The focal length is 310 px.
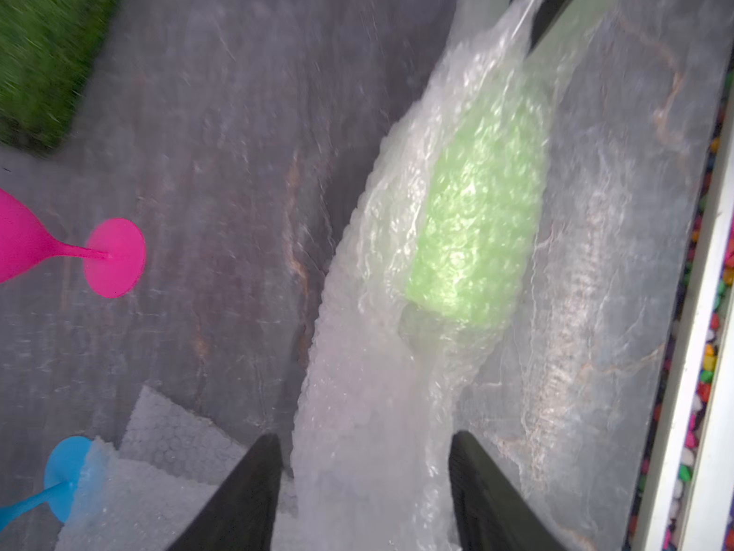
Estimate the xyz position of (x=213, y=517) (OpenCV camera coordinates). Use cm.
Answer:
(-3.1, 4.6, 6.3)

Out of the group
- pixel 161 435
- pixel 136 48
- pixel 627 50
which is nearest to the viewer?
pixel 627 50

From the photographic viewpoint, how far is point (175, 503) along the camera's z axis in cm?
27.0

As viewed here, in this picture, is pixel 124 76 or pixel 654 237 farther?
pixel 124 76

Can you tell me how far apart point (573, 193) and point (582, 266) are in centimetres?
5.0

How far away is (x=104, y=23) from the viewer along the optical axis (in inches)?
13.11

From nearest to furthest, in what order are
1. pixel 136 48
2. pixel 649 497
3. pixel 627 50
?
pixel 649 497 < pixel 627 50 < pixel 136 48

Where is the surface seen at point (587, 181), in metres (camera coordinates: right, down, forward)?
(0.158, -0.063, 0.229)

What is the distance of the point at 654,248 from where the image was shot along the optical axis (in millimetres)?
218

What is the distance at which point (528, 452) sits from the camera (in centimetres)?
22.2

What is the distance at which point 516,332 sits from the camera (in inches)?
9.06

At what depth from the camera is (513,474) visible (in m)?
0.223

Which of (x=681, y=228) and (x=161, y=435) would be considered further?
(x=161, y=435)

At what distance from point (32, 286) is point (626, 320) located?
1.802 ft

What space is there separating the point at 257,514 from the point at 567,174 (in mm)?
263

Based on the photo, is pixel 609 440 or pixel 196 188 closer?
pixel 609 440

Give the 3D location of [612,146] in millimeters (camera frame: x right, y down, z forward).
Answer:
(175, -86, 228)

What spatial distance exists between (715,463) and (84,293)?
0.528 m

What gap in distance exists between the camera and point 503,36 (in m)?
0.110

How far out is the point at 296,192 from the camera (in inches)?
10.78

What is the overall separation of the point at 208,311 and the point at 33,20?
0.327 meters

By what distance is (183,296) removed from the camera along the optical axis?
28.8cm

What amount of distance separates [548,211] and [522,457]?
0.539ft
